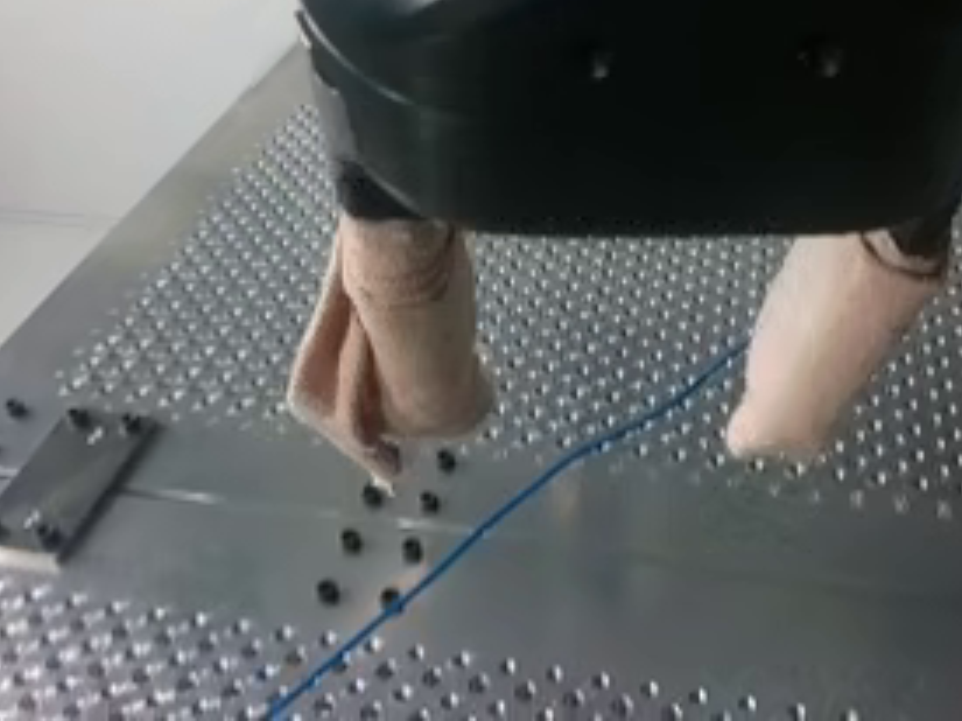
What is the longest measurement of the small metal plate at (36, 519)?
A. 9.8 cm B. 4.5 cm
A
